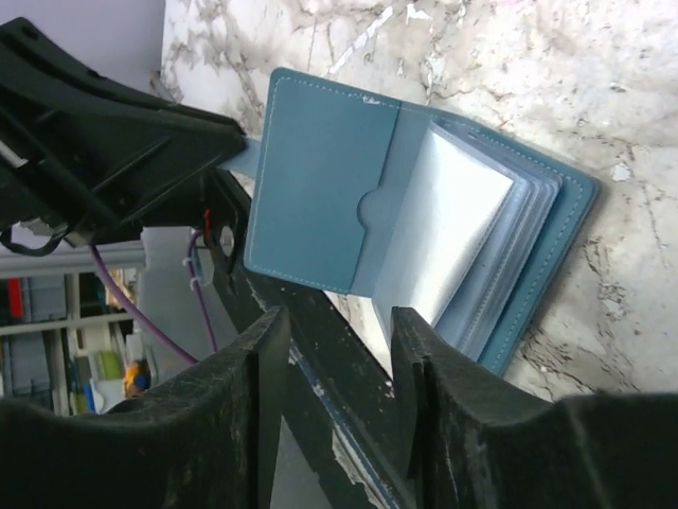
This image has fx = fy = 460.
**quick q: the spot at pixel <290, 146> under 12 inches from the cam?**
Yes

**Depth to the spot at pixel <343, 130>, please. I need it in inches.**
8.2 inches

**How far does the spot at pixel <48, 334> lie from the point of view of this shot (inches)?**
92.5 inches

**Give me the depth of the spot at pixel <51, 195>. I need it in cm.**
23.8 centimetres

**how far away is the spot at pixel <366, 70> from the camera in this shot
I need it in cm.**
25.7 centimetres

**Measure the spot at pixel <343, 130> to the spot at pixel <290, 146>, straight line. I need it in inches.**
1.0 inches

